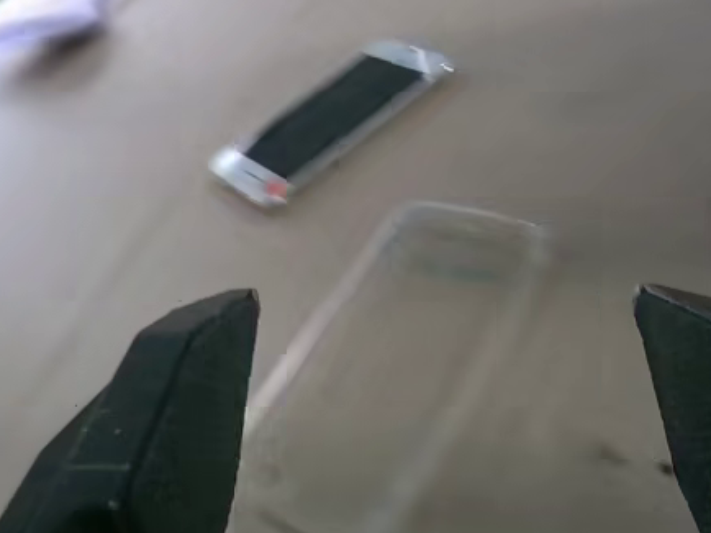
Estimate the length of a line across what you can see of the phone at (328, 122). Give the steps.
True size ≈ 11.1 cm
Opposite edges: (233, 190), (430, 51)
Apparent size = sqrt((430 - 233)^2 + (190 - 51)^2) = 241 px
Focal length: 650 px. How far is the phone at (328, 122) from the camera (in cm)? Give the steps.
Depth = focal length * true size / apparent size = 650 * 11.1 / 241 = 29.9 cm
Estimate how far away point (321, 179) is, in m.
0.267
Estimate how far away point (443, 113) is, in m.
0.271
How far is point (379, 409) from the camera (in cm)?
18.9
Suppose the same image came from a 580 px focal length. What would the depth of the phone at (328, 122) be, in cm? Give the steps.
Depth = focal length * true size / apparent size = 580 * 11.1 / 241 = 26.7 cm
